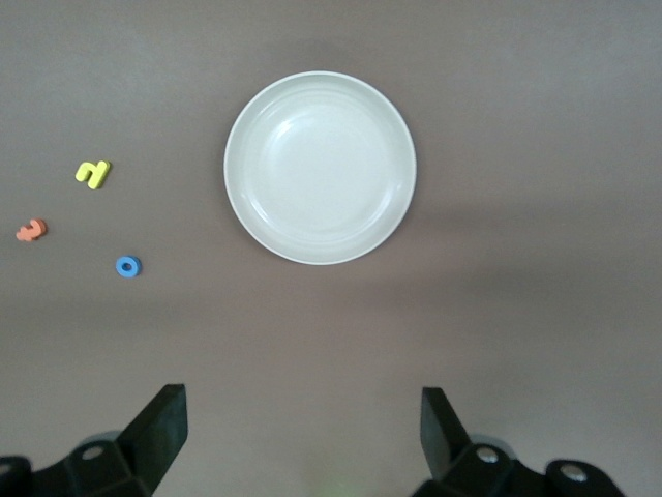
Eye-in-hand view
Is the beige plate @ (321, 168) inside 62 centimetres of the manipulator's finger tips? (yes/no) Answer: Yes
